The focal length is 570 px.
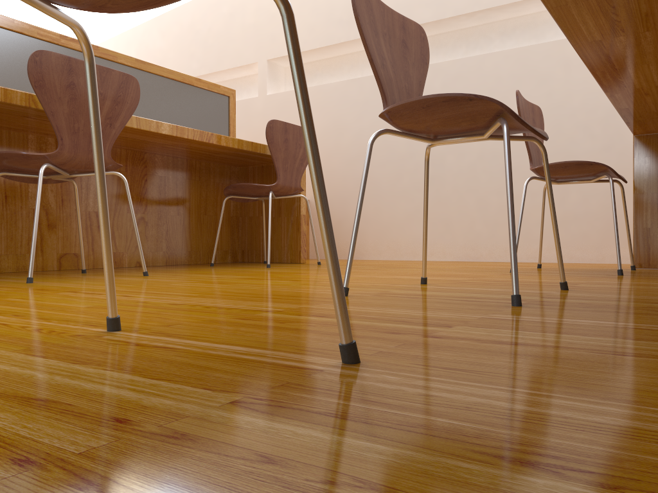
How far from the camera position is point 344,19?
12.6 feet

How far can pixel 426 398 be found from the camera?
0.41 meters

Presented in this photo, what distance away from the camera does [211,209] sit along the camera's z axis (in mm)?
3157

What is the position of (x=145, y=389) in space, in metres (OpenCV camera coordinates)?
(-0.14, 0.11, 0.44)

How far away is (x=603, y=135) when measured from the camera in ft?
9.72

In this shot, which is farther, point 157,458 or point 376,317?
point 376,317

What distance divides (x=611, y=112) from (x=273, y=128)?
175cm

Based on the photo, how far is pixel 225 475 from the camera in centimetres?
28

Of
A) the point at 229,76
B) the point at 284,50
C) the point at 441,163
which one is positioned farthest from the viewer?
the point at 229,76

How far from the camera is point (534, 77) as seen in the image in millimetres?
3153

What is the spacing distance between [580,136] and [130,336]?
9.51 ft

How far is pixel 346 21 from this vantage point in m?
3.82

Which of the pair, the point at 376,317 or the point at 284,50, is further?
the point at 284,50

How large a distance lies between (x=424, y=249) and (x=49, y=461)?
130 centimetres

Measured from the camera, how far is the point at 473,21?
137 inches

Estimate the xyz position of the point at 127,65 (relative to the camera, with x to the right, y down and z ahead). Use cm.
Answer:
(-97, -87, 275)

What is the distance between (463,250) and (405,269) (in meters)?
1.14

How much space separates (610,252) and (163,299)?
8.34 feet

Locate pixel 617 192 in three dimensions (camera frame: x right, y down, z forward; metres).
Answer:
(1.48, -0.28, 2.93)

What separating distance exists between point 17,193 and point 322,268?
128 centimetres

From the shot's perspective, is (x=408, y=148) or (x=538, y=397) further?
(x=408, y=148)

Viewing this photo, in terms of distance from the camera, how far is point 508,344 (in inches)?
24.8

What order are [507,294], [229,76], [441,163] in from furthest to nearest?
[229,76], [441,163], [507,294]
